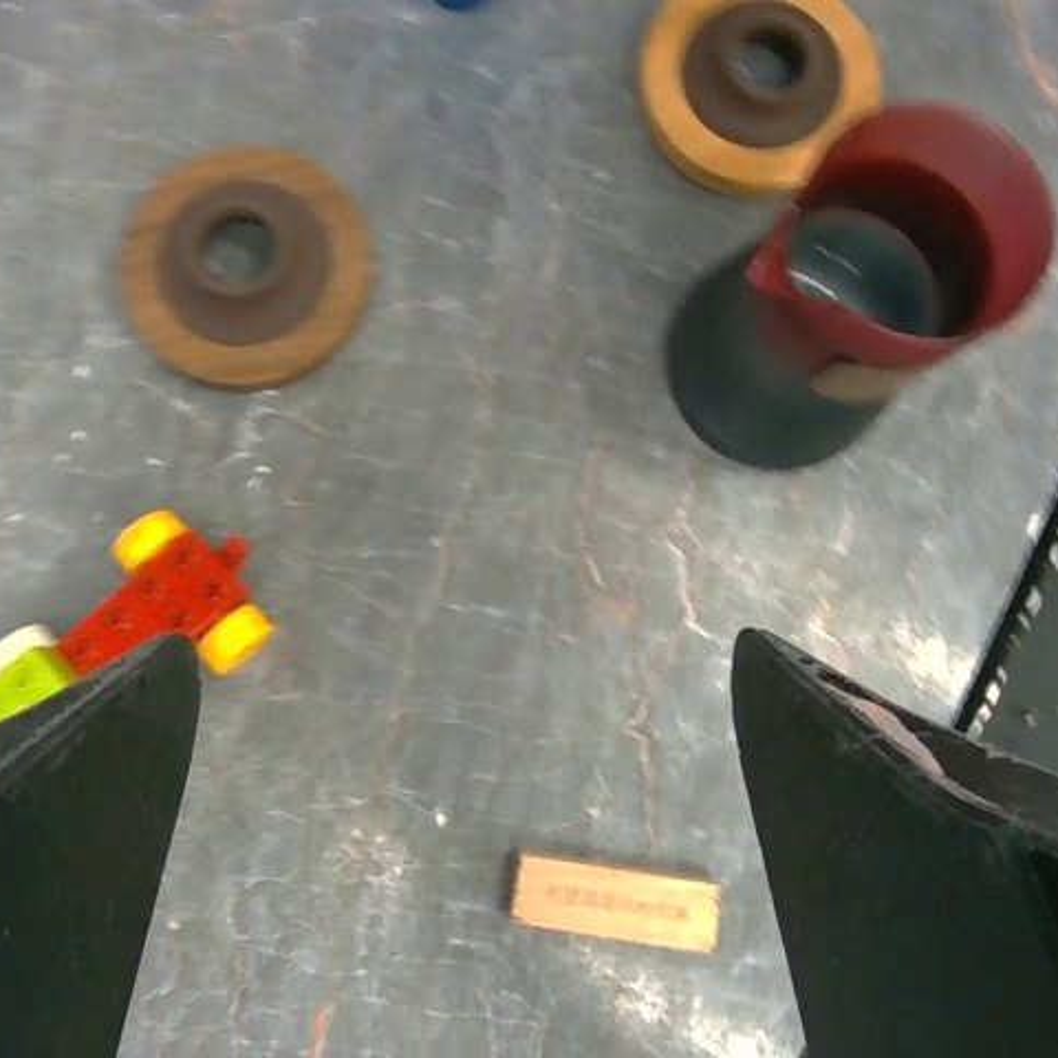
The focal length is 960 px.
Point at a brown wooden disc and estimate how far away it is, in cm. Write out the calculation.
Location: (245, 331)
Opposite edges: (158, 354), (334, 178)
Size in the image = √((334 − 158)² + (354 − 178)²) = 249 px
True size ≈ 9.9 cm
Distance = focal length × true size ÷ size in the image = 960 × 9.9 ÷ 249 = 38.2 cm
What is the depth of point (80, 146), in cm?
39.5
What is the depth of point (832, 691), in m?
0.112
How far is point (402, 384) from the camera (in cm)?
38.5
